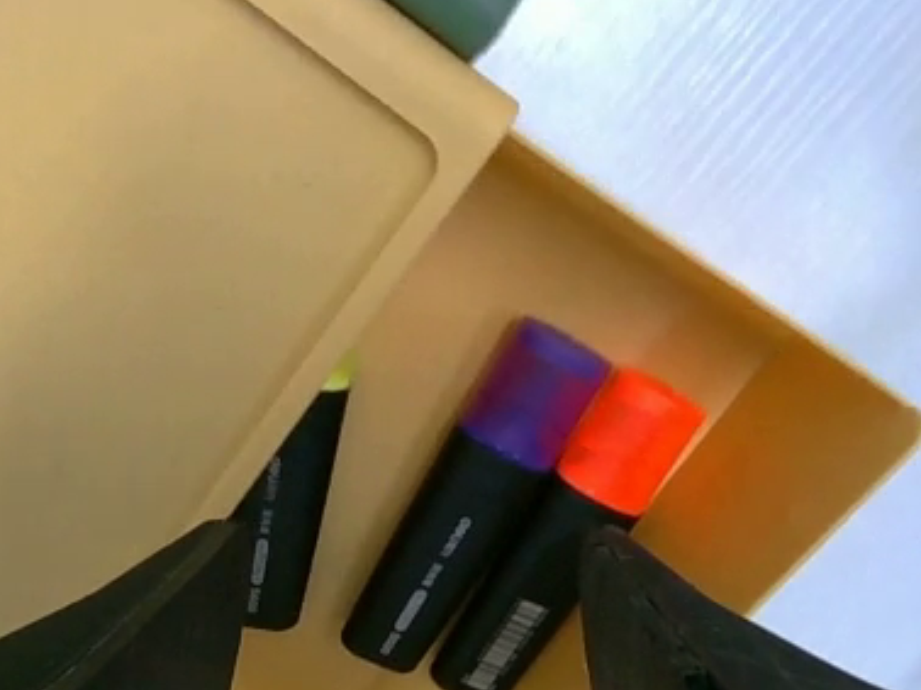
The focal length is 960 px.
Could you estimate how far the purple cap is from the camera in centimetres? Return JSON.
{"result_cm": 23.3}
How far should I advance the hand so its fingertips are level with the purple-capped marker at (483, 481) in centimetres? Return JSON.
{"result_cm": 6.3}
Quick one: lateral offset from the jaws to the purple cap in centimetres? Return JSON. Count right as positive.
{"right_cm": 3.1}
